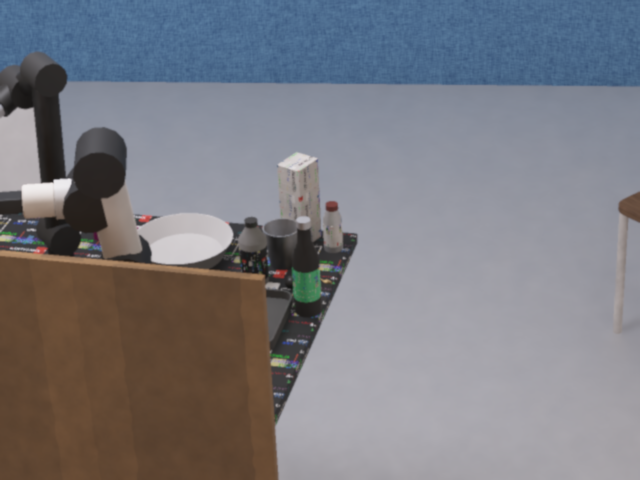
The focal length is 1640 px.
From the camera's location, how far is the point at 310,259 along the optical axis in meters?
3.555

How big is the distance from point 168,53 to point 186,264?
10.789 feet

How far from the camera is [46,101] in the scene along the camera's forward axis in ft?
11.685

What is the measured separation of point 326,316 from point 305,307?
68.18 inches

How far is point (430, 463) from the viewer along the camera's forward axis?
464.7 centimetres

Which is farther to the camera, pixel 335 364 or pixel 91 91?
pixel 91 91

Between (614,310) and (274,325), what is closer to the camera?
(274,325)

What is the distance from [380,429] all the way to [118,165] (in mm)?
1770

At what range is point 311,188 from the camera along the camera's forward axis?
3842mm

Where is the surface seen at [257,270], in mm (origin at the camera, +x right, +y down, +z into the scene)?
(-142, 69, 3719)

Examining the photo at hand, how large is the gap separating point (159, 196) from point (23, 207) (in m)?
2.758

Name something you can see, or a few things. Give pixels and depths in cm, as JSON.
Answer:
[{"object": "pan", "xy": [187, 240], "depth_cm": 393.5}]

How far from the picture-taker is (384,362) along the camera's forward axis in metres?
5.095

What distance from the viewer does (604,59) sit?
6717 millimetres

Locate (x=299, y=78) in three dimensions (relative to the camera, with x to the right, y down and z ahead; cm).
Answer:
(-8.6, -68.0, 691.5)

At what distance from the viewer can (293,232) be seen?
381.6 centimetres

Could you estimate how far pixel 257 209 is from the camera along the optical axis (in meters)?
5.984

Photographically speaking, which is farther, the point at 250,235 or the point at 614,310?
the point at 614,310
